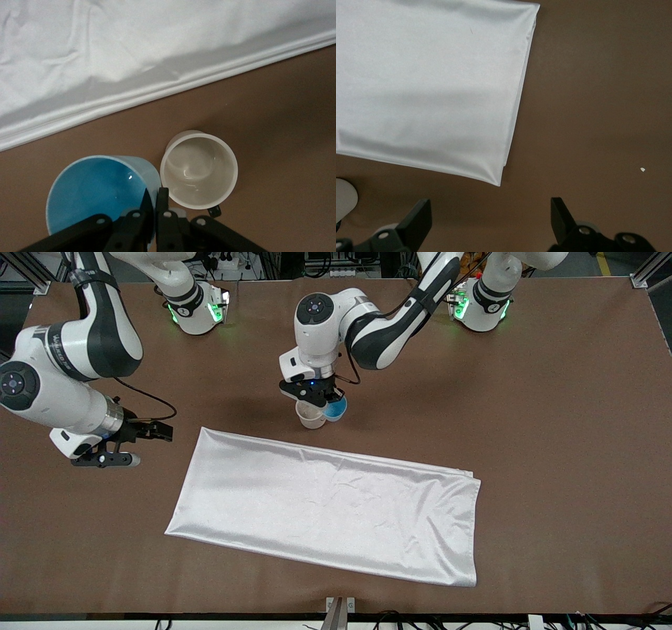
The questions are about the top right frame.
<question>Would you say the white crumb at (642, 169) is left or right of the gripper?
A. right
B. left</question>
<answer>A.</answer>
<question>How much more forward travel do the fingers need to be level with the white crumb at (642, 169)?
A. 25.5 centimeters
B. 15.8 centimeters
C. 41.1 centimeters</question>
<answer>A.</answer>
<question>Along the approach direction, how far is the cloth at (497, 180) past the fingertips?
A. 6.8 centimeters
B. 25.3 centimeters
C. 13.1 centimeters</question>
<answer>B.</answer>
